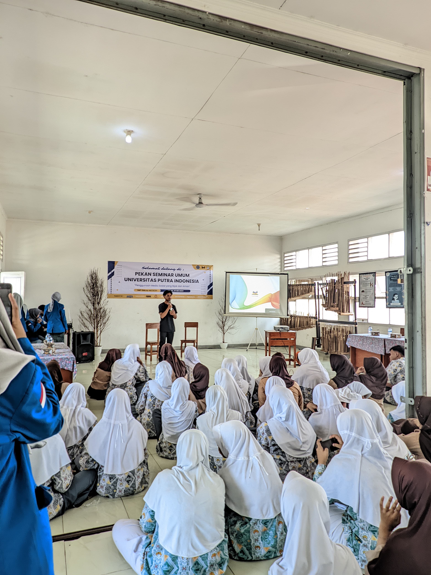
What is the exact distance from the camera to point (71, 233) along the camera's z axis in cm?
968

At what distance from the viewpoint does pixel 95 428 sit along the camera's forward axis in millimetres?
3017

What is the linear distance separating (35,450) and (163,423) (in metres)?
1.55

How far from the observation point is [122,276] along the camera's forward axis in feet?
33.3

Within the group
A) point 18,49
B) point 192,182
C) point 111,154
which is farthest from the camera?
point 192,182

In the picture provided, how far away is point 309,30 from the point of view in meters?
2.38

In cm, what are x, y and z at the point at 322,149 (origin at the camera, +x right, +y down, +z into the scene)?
(130, -167, 473)

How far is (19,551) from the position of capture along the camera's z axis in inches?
45.1

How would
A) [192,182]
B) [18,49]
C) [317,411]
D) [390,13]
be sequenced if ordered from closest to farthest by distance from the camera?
[390,13]
[18,49]
[317,411]
[192,182]

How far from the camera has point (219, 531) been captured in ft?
6.43

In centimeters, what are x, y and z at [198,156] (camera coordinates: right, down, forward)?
(-22, -167, 498)

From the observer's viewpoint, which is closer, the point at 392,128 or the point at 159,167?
the point at 392,128

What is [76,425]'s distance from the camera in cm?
306

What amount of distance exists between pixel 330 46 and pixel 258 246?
361 inches

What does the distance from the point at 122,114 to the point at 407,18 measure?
2.53m

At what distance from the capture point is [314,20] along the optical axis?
93.0 inches

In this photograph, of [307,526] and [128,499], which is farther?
[128,499]

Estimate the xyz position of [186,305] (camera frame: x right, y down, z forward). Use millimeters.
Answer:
(-807, 494, 10812)

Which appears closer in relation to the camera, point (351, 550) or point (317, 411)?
point (351, 550)

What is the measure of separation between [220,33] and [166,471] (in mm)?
2424

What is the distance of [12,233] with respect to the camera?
9.08 m

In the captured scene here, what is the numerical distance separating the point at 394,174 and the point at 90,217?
637 cm

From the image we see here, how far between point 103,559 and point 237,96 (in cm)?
358
